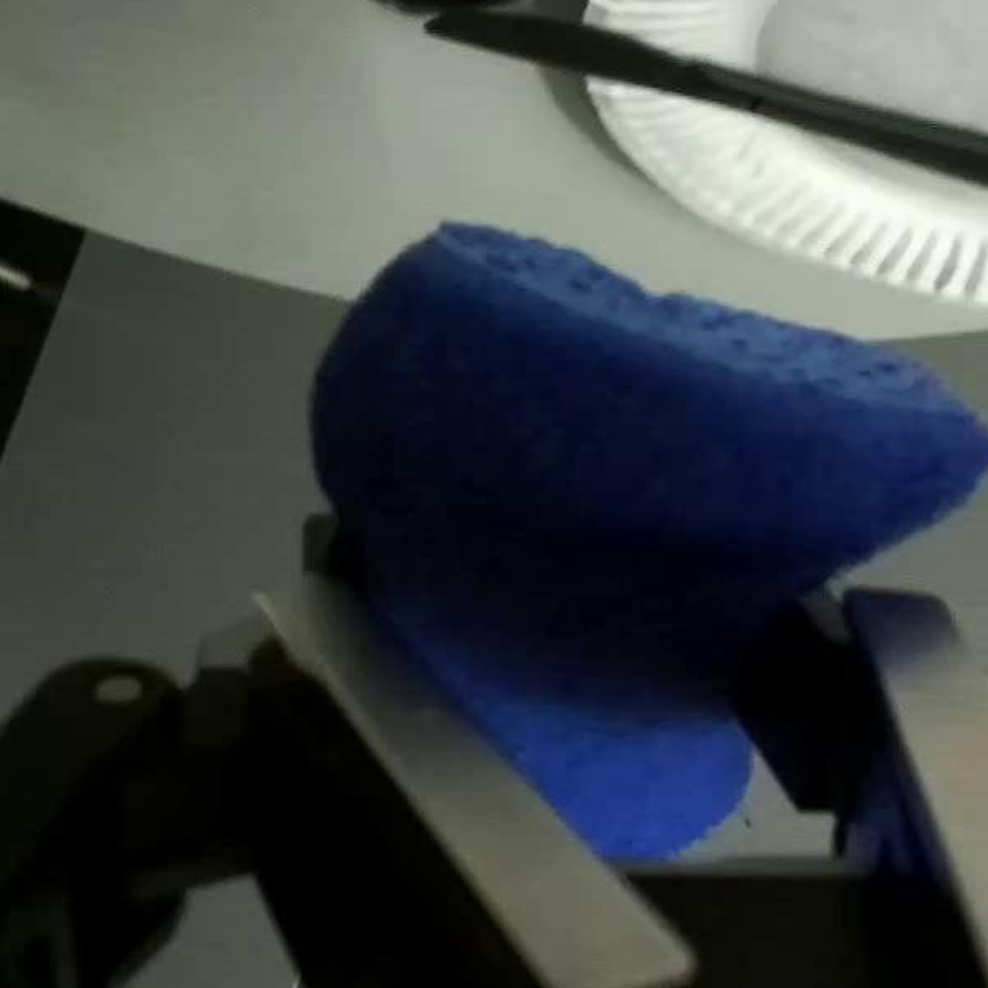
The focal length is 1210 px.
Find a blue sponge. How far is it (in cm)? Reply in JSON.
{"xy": [619, 455], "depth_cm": 11.9}
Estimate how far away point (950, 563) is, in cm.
75.3
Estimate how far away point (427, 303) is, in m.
0.13
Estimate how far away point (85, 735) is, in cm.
10.5
